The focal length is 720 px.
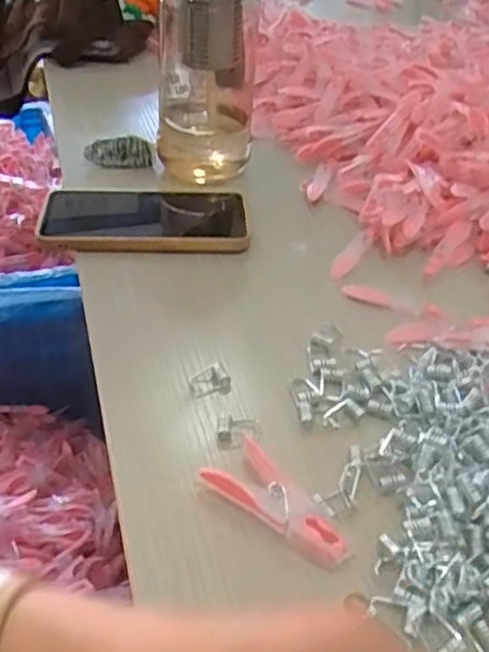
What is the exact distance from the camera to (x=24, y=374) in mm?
1076

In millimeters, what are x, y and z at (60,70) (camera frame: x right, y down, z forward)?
(-210, -292, 800)

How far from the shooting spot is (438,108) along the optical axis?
640mm

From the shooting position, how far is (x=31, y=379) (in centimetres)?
108.4

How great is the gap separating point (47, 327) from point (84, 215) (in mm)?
467

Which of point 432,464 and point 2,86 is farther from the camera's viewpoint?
point 2,86

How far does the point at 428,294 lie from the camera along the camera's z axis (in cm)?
50.4

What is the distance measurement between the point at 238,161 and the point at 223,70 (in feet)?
0.244

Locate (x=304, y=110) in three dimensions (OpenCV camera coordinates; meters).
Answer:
(0.058, -0.208, 0.688)

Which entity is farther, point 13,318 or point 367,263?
point 13,318

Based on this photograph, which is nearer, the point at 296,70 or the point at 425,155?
the point at 425,155

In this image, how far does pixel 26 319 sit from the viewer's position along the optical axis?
1.014 m

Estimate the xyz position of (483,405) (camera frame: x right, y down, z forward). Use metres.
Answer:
(0.131, 0.043, 0.404)

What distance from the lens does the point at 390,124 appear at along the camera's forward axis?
2.094 ft

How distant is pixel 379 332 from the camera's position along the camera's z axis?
1.529ft

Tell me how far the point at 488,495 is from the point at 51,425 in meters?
0.843

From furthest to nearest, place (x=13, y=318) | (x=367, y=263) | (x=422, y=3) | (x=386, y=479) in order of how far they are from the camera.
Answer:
1. (x=422, y=3)
2. (x=13, y=318)
3. (x=367, y=263)
4. (x=386, y=479)

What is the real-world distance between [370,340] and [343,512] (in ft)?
0.440

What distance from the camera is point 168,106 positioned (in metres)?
0.567

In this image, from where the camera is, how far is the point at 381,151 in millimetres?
629

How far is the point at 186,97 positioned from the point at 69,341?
1.914 ft

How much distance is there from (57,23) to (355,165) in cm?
39.0

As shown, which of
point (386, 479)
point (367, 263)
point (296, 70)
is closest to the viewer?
point (386, 479)
